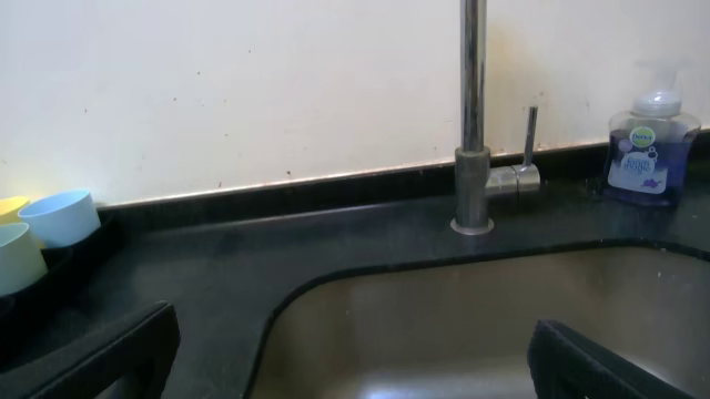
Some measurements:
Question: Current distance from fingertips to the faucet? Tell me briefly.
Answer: The faucet sits 33.3 cm from the gripper's fingertips.

